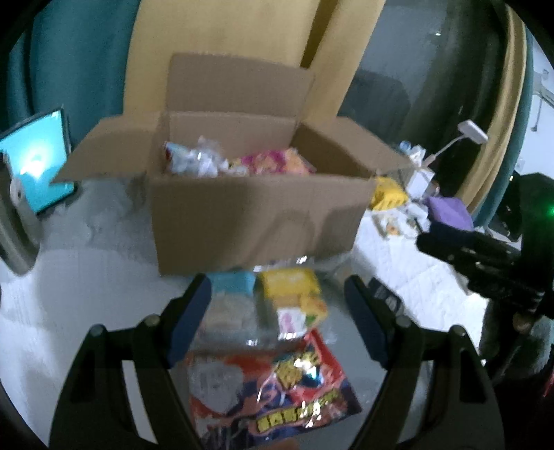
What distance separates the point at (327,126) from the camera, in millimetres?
379 millimetres
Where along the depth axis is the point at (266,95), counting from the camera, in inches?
13.3 inches
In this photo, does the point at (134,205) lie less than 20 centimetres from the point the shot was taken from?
Nope
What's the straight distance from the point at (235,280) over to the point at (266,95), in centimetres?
32.0 centimetres
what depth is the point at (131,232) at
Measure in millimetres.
250 millimetres
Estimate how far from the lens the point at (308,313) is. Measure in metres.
0.201 metres
